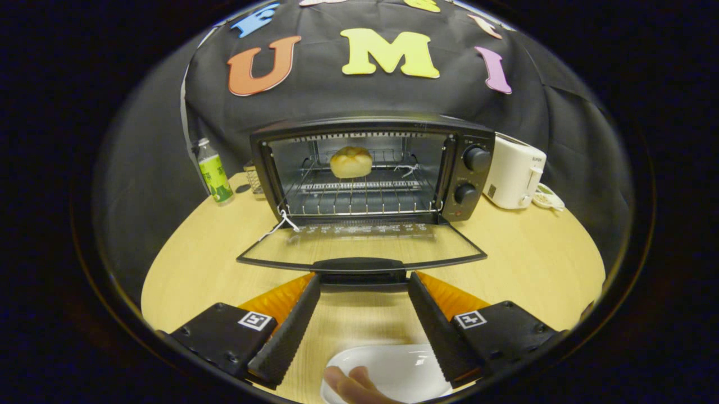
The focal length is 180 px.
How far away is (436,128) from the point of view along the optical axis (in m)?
0.184

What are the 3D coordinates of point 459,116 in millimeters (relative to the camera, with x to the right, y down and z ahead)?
(341, -379, 508)

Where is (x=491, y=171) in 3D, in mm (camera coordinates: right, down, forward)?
(278, -94, 324)

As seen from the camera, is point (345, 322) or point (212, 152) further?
point (212, 152)

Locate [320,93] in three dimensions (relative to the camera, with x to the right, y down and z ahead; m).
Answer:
(-0.137, -0.424, 0.462)

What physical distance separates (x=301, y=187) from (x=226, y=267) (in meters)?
0.219

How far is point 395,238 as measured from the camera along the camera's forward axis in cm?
28.1

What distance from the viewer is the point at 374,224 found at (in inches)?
12.00

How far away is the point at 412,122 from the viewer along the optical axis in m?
0.181

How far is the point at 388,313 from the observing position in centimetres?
17.2

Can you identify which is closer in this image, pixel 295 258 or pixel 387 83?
pixel 295 258

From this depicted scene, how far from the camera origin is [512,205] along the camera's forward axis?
1.001ft

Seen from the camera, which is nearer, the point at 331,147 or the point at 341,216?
the point at 341,216

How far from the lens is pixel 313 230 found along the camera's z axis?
299 millimetres

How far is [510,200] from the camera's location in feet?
0.984

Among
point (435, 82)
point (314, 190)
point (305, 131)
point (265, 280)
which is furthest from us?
point (435, 82)

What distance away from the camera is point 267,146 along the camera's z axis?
0.200 meters

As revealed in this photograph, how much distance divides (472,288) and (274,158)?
0.331 meters

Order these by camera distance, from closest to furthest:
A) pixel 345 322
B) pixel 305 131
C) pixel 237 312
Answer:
1. pixel 237 312
2. pixel 345 322
3. pixel 305 131

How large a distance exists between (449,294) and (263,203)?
1.355 ft

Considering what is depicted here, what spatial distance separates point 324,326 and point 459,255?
213 mm

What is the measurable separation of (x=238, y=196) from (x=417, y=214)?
45.8cm

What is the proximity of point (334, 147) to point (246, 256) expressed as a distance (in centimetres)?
32.4
